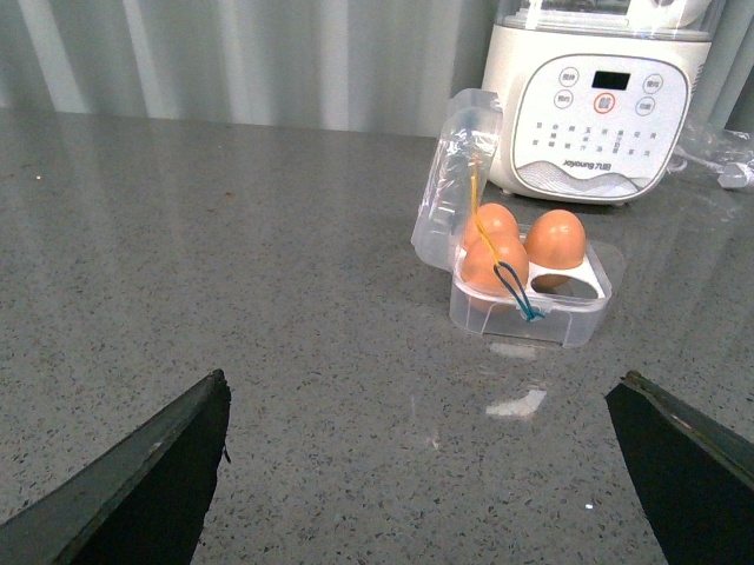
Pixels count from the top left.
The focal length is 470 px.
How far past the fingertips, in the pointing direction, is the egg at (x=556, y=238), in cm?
Something like 22.7 cm.
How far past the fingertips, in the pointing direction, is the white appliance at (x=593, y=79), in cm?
Something like 39.6 cm.
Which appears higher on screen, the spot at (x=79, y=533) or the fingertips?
In the picture, the fingertips appear higher than the spot at (x=79, y=533).
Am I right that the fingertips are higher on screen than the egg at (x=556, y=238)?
No.
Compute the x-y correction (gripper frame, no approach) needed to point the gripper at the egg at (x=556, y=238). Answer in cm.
It's 11.8 cm to the right and 6.5 cm down in the gripper's frame.
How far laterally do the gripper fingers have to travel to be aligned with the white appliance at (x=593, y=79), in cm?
It's 19.3 cm to the right.
